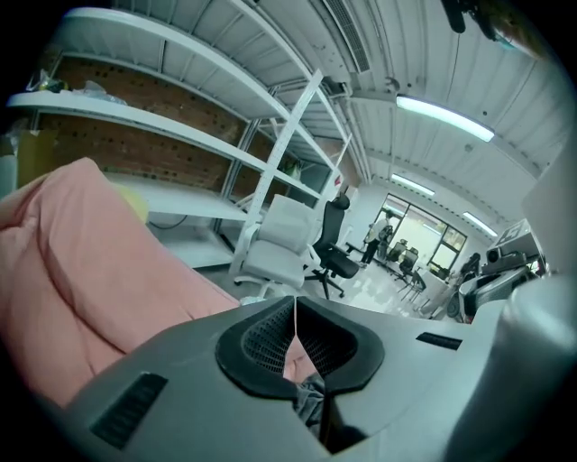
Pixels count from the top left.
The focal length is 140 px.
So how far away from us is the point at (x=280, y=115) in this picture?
Looks like 0.83 m.

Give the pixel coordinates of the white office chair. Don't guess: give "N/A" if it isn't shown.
(x=276, y=241)

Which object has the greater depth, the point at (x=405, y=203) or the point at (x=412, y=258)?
Farther: the point at (x=405, y=203)

